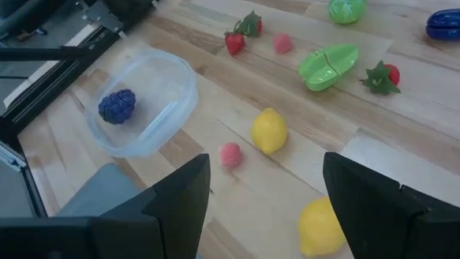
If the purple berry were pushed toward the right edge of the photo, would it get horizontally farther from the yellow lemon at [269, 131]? no
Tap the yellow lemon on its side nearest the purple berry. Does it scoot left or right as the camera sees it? right
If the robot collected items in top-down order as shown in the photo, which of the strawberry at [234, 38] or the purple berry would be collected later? the purple berry
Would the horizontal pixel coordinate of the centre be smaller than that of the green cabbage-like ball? yes
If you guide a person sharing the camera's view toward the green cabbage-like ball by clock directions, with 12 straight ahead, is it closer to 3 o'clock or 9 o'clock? 3 o'clock
